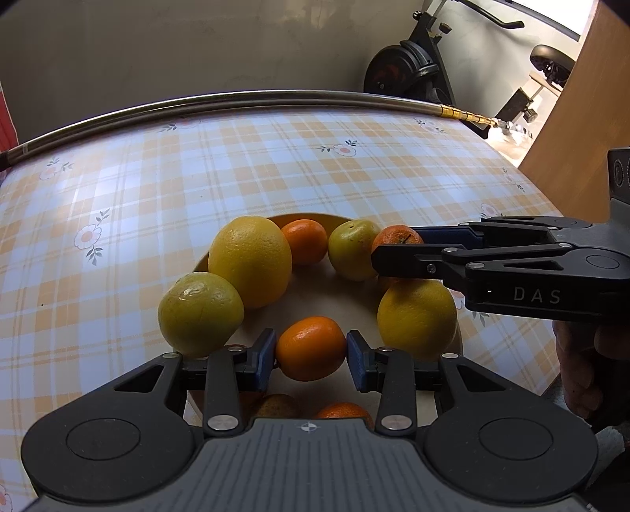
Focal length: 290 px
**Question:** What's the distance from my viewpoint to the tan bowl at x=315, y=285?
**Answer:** 226 mm

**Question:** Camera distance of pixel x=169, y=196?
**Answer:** 267 mm

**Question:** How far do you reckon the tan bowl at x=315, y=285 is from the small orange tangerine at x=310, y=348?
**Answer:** 98 mm

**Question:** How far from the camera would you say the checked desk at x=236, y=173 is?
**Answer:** 303 mm

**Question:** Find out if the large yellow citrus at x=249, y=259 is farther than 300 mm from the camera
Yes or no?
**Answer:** no

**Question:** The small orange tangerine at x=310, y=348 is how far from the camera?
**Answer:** 132 mm

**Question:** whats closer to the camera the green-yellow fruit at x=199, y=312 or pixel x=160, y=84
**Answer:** the green-yellow fruit at x=199, y=312

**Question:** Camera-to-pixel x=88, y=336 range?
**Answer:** 168 mm

